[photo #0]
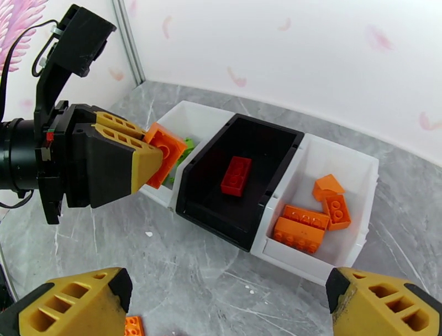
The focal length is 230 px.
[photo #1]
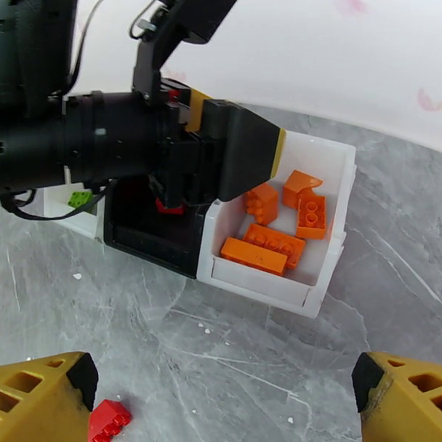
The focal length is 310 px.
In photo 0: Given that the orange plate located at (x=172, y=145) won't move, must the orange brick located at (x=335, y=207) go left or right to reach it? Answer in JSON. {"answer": "left"}
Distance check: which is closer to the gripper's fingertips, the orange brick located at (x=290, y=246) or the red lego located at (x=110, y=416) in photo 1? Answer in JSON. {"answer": "red lego"}
